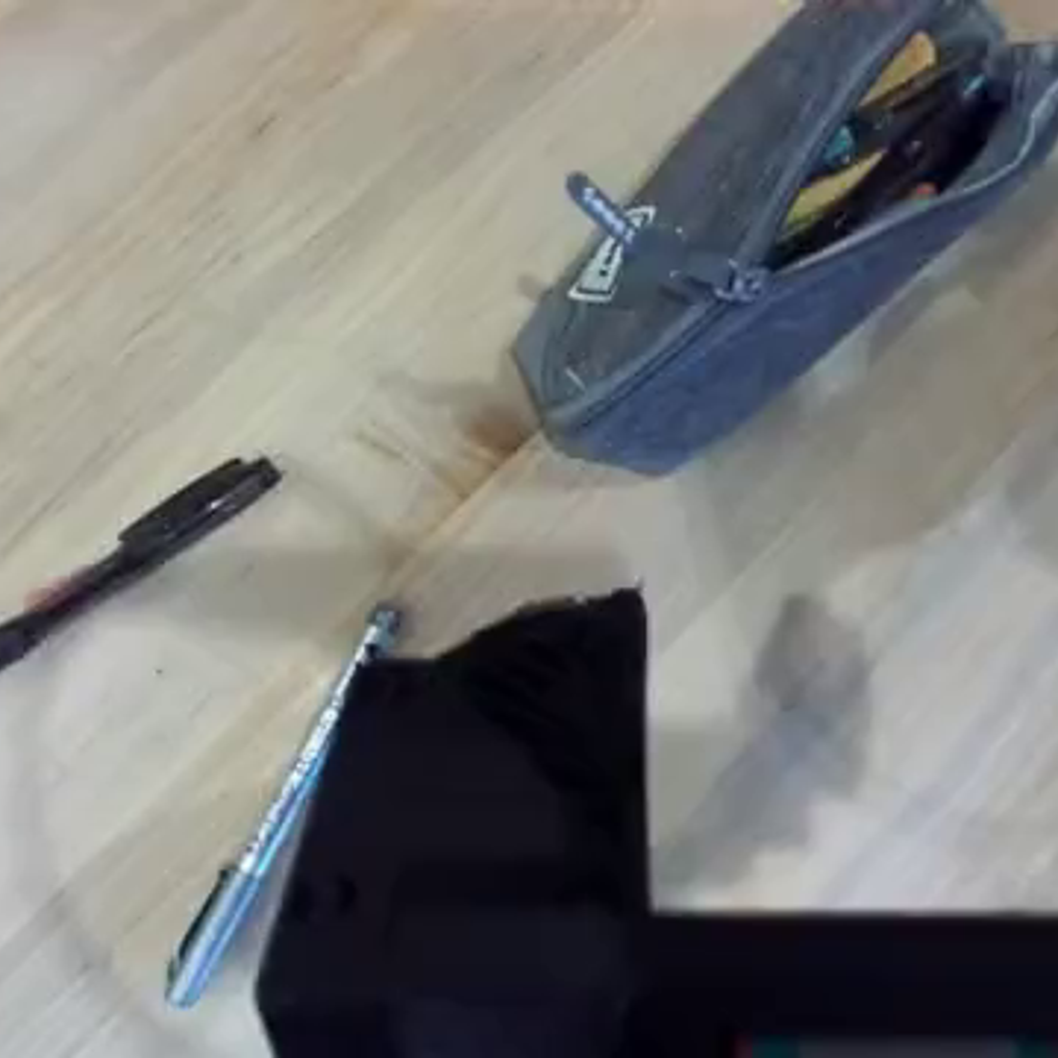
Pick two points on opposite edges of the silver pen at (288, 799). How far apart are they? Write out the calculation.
Actual size ≈ 14.4 cm
Edge pixels: (171, 1003), (398, 611)
Apparent size = √((398 - 171)² + (1003 - 611)²) = 453 px
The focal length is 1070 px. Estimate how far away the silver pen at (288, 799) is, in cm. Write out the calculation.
Depth = focal length × actual size / apparent size = 1070 × 14.4 / 453 = 34.0 cm
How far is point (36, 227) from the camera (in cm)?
36.3
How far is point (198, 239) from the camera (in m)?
0.374
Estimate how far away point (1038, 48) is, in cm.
39.6
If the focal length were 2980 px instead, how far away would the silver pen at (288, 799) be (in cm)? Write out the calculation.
Depth = focal length × actual size / apparent size = 2980 × 14.4 / 453 = 94.7 cm
